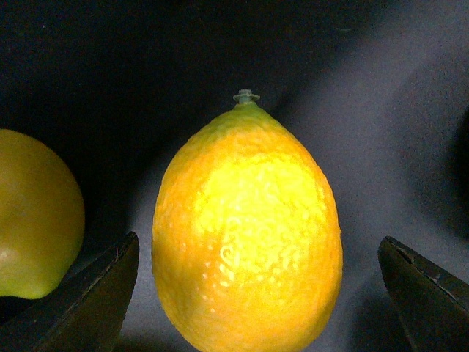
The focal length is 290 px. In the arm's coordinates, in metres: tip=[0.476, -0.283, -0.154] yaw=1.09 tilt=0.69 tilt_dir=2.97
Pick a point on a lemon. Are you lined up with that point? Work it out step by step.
Lemon: at (250, 221)
Going straight down, the gripper lands at: (257, 245)
Error right in the picture ≈ 0.003 m
Error up in the picture ≈ 0.009 m
Picture right, in the arm's axes = (cos(yaw), sin(yaw)) = (cos(1.09), sin(1.09)) = (0.462, 0.887)
Picture up, in the arm's axes = (-sin(yaw), cos(yaw)) = (-0.887, 0.462)
Move = error right × picture right + error up × picture up = 0.003 × (0.462, 0.887) + 0.009 × (-0.887, 0.462) = (-0.007, 0.007) m
Goal = tip + move = (0.476, -0.283) + (-0.007, 0.007) = (0.469, -0.276) m
Distance to move = √((-0.007)² + 0.007²) = 0.010 m
Lined up (within 0.02 m)? 0.010 < 0.02, so yes
